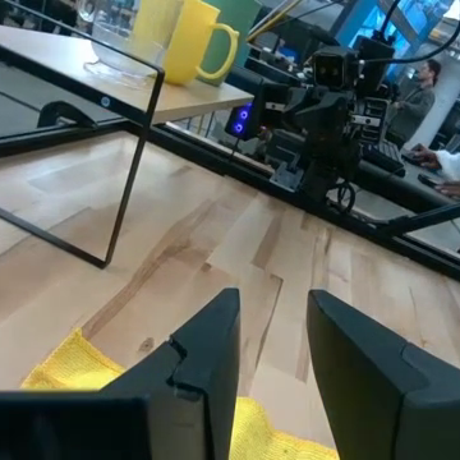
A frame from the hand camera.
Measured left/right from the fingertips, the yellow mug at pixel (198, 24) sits 5.3 cm left.
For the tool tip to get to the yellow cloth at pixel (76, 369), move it 10.6 cm left, 10.4 cm down and 10.5 cm forward.
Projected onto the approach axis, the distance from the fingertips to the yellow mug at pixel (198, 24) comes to 38.9 cm.
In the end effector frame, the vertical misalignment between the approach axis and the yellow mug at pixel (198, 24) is 11.5 cm up.
